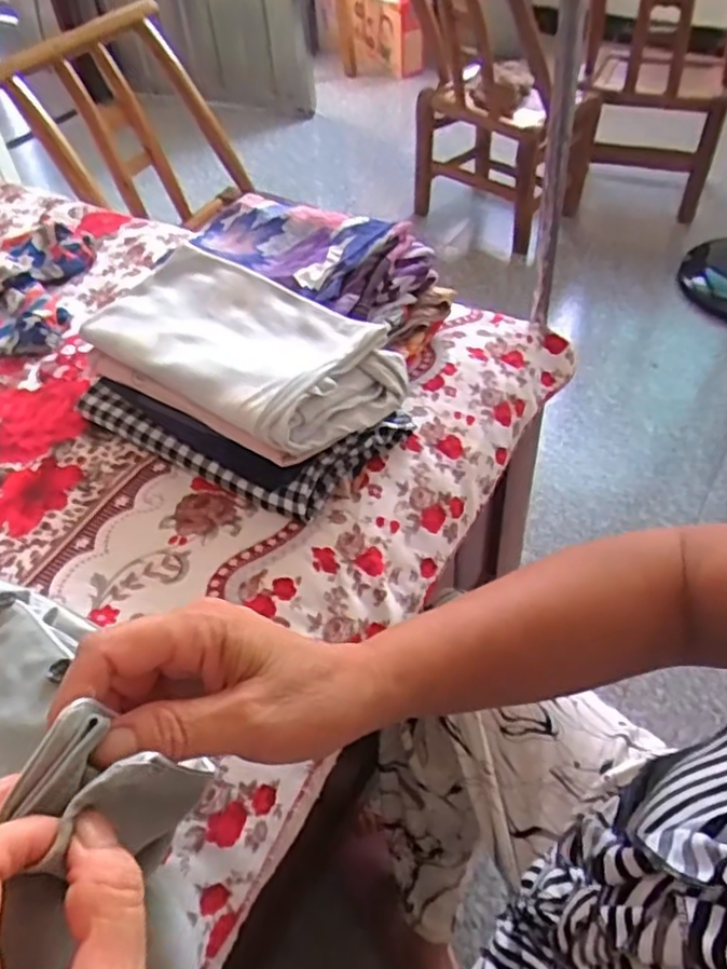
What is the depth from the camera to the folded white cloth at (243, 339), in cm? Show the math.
Edges: (109, 304), (386, 417)
True span across the line of sight ≈ 26.7 cm
Span in the image = √((386 − 109)² + (417 − 304)²) = 299 px
Focal length ≈ 700 px
Distance from the camera = focal length × true span ÷ span in the image = 700 × 26.7 ÷ 299 = 62.5 cm
